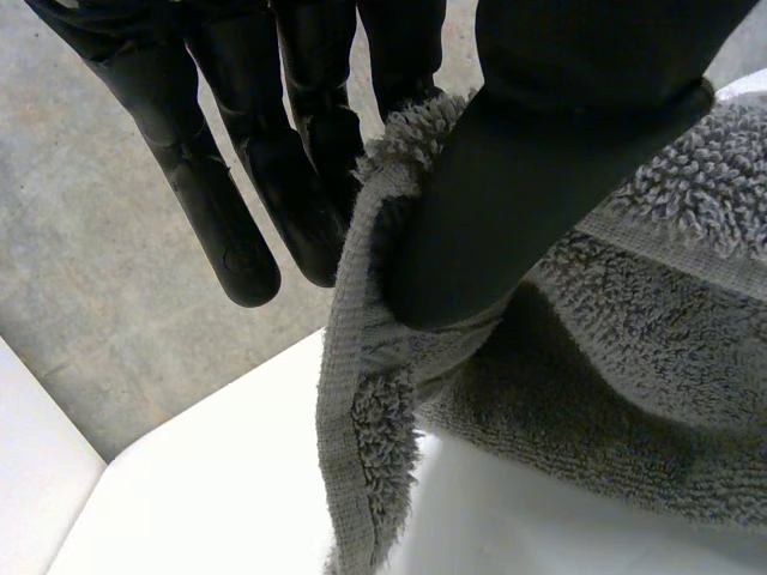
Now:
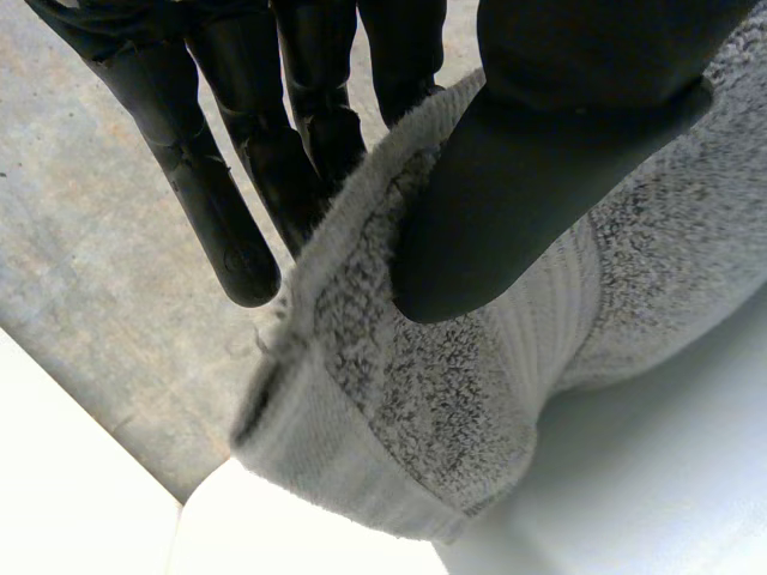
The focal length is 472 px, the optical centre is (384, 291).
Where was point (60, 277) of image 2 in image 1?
[4, 206]
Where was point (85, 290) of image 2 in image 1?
[30, 224]
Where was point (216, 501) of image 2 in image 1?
[139, 463]
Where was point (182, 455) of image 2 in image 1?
[115, 413]
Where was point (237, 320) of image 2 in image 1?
[192, 279]
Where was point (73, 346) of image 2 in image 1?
[10, 282]
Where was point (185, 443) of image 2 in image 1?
[119, 400]
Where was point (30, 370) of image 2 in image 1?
out of view
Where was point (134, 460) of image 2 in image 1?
[61, 411]
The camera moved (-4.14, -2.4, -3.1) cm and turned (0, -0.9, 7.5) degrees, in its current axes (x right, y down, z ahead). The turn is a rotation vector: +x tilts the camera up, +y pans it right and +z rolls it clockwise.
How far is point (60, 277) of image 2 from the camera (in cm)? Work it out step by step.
Match in image 1: (4, 206)
Lens distortion: small
Without the rotation = (4, 206) rotated by (0, 0.9, -7.5) degrees = (8, 256)
Parallax in x = 8 − 60 = -52 px
Pixels from centre = 8 − 384 = -376 px
Depth = (focal length × move right − pixels from centre × move ahead) ÷ parallax = (472 × (-4.14) − (-376) × (-3.1)) ÷ (-52) = (-1954.08 − 1165.6) ÷ (-52) = -3119.68 ÷ (-52) = 60.0 cm
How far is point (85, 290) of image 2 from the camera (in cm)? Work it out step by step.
Match in image 1: (30, 224)
Lens distortion: small
Without the rotation = (30, 224) rotated by (0, 0.9, -7.5) degrees = (36, 271)
Parallax in x = 36 − 85 = -49 px
Pixels from centre = 36 − 384 = -348 px
Depth = (focal length × move right − pixels from centre × move ahead) ÷ parallax = (472 × (-4.14) − (-348) × (-3.1)) ÷ (-49) = (-1954.08 − 1078.8) ÷ (-49) = -3032.88 ÷ (-49) = 61.9 cm
